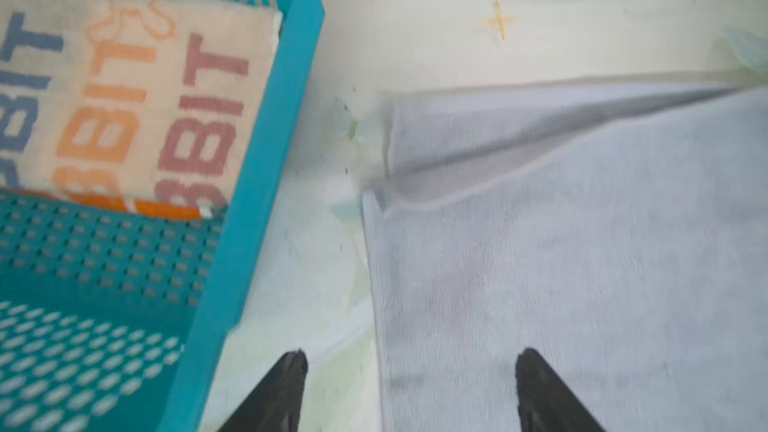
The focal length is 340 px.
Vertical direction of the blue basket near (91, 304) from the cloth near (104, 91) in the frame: down
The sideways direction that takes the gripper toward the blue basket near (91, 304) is left.
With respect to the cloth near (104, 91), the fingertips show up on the right side of the frame.
